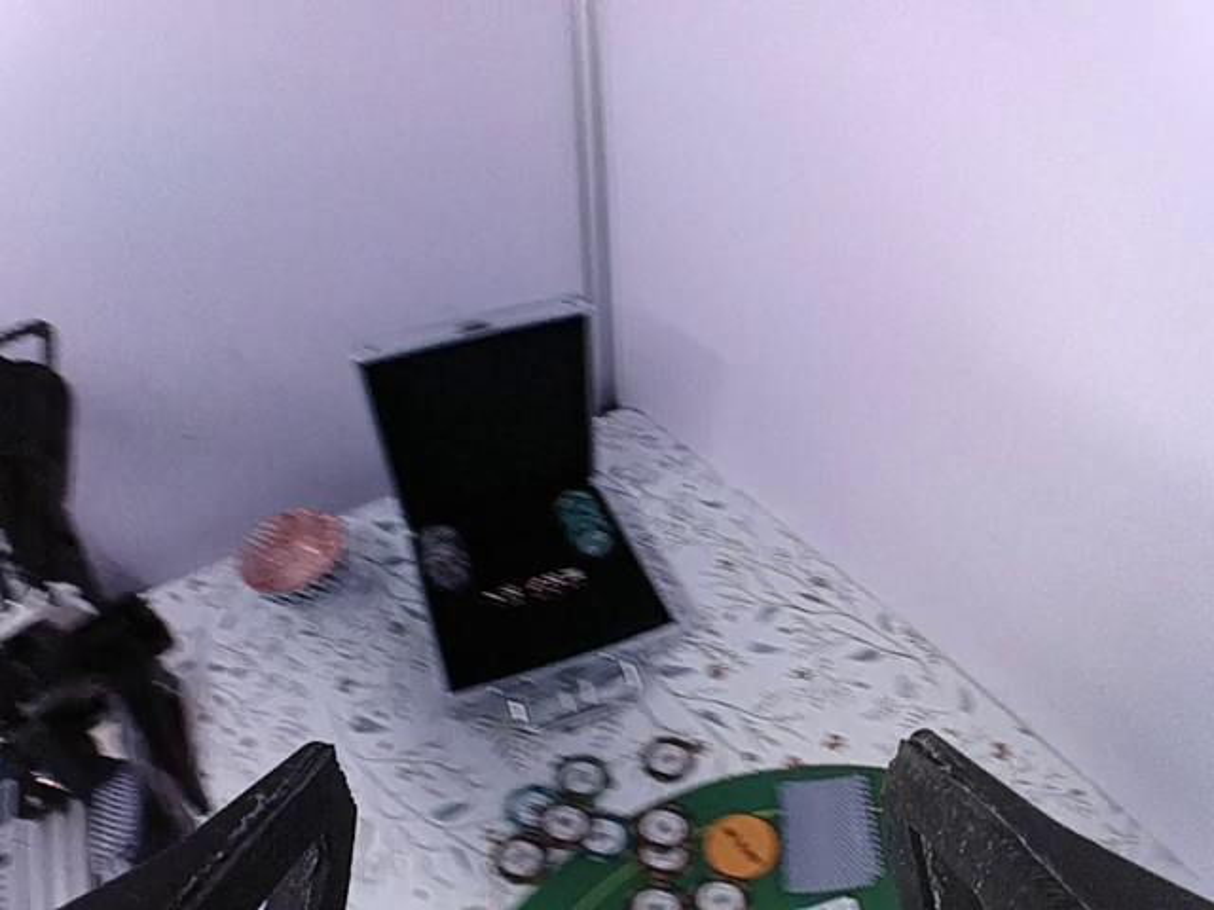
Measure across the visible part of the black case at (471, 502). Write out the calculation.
True span ~ 19.5 cm
Edge pixels: (406, 521), (591, 470)
Apparent span = sqrt((591 - 406)**2 + (521 - 470)**2) = 192 px
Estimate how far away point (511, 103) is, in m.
0.632
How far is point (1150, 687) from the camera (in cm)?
32.3
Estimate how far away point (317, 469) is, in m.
0.725
